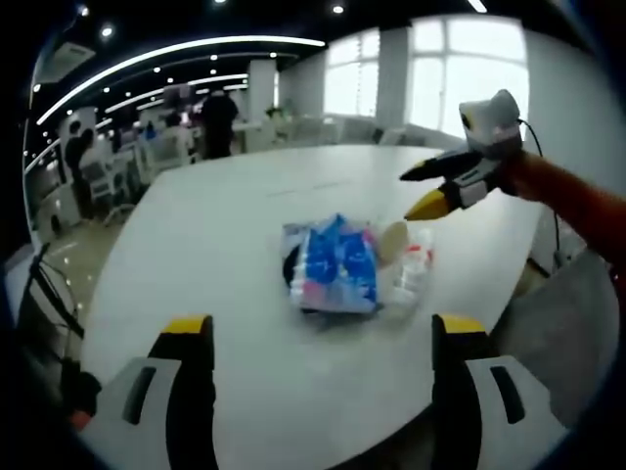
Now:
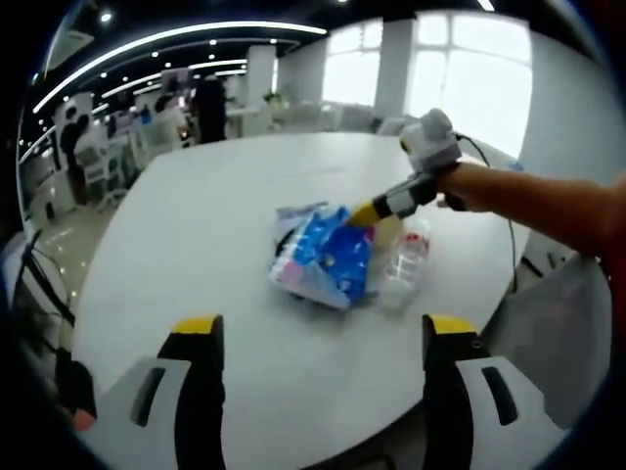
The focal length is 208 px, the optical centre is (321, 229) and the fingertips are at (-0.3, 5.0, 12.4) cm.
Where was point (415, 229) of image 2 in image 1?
[418, 240]
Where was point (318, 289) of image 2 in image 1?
[324, 302]
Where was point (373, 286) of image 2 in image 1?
[379, 297]
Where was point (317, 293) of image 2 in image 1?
[323, 306]
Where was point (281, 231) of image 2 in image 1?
[287, 247]
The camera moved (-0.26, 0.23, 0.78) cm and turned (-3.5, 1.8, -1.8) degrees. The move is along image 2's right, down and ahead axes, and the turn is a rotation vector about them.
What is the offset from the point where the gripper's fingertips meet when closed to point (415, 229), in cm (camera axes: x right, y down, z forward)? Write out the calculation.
In image 1: (418, 240)
Lens distortion: small
Corrected for the turn = (418, 240) rotated by (3.5, -1.8, 1.8) degrees = (410, 230)
Disparity in x = 410 - 415 = -5 px, too small to triangulate
Depth by eye ≈ 30.5 cm
Right of the camera ≈ 14.8 cm
Down from the camera ≈ 0.0 cm
From the fingertips = (right, down, depth) - fingertips = (14.8, 0.0, 30.5) - (-0.3, 5.0, 12.4) = (15.1, -5.0, 18.1) cm
Between the fingers? no
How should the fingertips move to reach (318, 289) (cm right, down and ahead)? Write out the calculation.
In image 1: (324, 302)
Lens distortion: small
Corrected for the turn = (324, 302) rotated by (3.5, -1.8, 1.8) degrees = (315, 288)
Disparity in x = 315 - 318 = -3 px, too small to triangulate
Depth by eye ≈ 21.8 cm
Right of the camera = (x - centre x) · depth / focal length = (318 - 321) · 21.8 / 208 = -0.3 cm
Down from the camera = (y - centre y) · depth / focal length = (289 - 229) · 21.8 / 208 = 6.3 cm
From the fingertips = (right, down, depth) - fingertips = (-0.3, 6.3, 21.8) - (-0.3, 5.0, 12.4) = (0.0, 1.3, 9.4) cm
Between the fingers? no
